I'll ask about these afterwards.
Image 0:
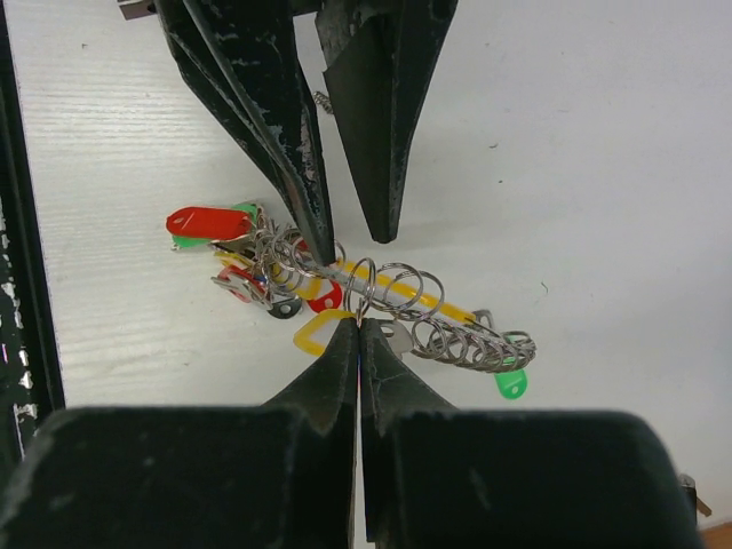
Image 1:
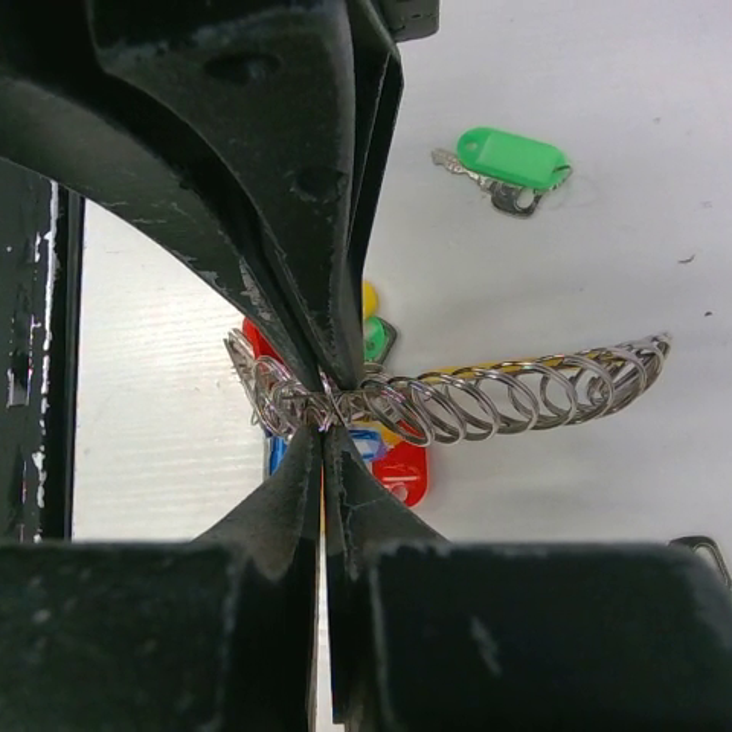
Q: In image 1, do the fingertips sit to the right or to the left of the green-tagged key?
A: Left
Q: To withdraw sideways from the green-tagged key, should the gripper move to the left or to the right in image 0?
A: Right
